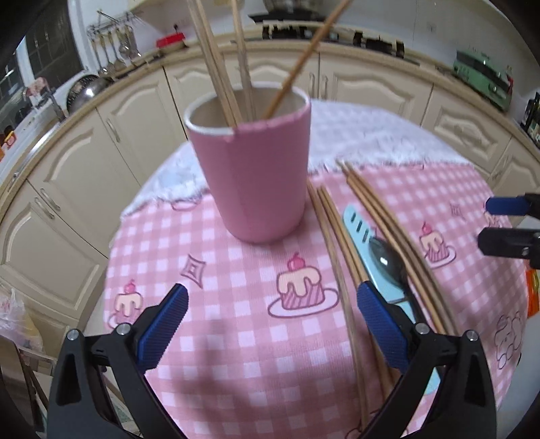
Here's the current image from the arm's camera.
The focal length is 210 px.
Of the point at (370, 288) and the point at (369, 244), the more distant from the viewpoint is the point at (369, 244).
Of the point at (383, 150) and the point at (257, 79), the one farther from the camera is the point at (257, 79).
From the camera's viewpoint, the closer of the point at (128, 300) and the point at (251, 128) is the point at (251, 128).
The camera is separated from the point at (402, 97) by fifty-one centimetres.
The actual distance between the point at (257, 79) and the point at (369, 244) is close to eighty-three centimetres.
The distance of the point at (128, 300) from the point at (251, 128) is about eighteen centimetres.
